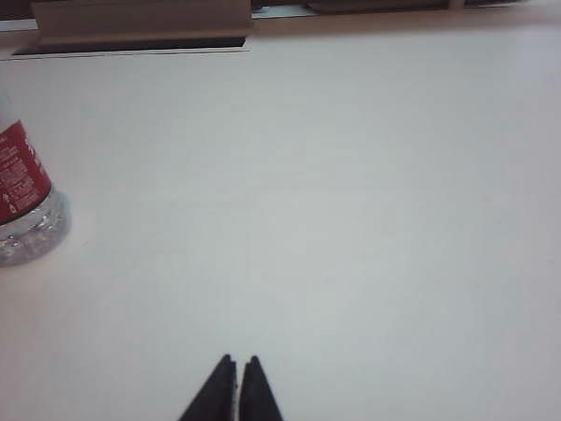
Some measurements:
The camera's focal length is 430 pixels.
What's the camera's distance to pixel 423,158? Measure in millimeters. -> 356 mm from the camera.
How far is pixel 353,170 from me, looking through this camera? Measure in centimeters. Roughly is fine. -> Looks like 35 cm.
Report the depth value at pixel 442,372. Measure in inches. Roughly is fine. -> Somewhere near 8 in.
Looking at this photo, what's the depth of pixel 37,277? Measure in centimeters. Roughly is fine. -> Depth: 28 cm.
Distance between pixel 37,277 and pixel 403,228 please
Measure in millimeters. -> The distance is about 248 mm.
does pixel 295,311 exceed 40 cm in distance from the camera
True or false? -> false
